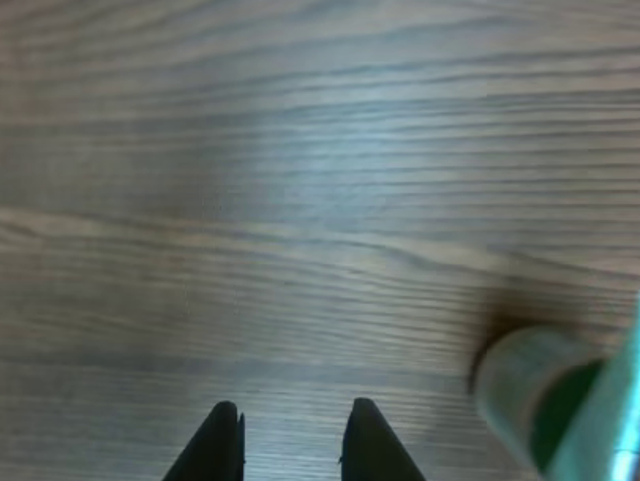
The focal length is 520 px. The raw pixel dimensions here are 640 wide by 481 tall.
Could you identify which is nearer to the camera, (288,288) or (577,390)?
(577,390)

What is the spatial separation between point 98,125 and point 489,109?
0.657ft

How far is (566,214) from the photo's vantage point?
28.8 centimetres

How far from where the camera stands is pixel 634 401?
7.53 inches

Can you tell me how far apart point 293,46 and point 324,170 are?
6.3 centimetres

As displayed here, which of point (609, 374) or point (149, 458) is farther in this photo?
point (149, 458)

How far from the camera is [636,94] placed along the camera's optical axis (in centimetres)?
28.6

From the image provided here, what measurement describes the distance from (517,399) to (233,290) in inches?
5.86

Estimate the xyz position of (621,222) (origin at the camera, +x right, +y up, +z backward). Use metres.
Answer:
(0.166, 0.010, -0.293)

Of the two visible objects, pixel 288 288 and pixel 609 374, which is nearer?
pixel 609 374

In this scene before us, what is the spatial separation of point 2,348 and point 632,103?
1.173 ft

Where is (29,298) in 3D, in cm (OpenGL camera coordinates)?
(-14.9, -2.9, -25.1)

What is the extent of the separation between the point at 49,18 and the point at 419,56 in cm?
18.4

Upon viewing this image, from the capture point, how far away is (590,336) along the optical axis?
0.298 meters

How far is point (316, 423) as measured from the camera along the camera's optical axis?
0.281 m

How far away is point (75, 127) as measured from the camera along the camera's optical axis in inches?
9.70

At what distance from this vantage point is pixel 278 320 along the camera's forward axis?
27.1 cm

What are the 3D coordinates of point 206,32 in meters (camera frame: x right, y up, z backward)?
(-0.056, 0.103, -0.251)

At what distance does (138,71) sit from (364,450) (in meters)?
0.229

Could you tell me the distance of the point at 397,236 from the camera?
276 mm

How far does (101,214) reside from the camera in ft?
0.828
